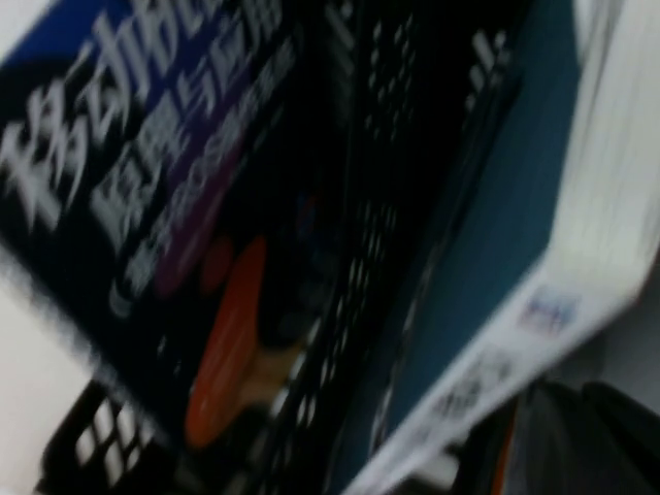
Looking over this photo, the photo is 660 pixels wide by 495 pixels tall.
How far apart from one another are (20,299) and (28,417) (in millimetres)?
89

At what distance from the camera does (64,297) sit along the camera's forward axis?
18.8cm

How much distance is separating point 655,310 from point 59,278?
33.7cm

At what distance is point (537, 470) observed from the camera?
113 millimetres

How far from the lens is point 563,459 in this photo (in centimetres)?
9.5

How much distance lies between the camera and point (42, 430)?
0.378m

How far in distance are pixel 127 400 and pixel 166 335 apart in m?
0.028

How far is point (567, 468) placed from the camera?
0.301 feet

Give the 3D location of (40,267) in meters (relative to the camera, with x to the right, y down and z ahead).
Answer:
(-0.081, 0.002, 0.177)

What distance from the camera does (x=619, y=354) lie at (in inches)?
14.43

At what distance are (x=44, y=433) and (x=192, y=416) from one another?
0.152 m

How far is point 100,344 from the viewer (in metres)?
0.209

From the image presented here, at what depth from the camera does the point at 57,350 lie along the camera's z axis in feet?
1.339

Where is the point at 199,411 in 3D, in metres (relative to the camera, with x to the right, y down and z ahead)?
(-0.058, 0.068, 0.282)

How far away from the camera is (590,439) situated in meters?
0.092

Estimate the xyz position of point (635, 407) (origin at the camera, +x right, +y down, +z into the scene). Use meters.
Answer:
(0.050, 0.024, 0.103)

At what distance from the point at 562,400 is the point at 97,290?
0.149 m
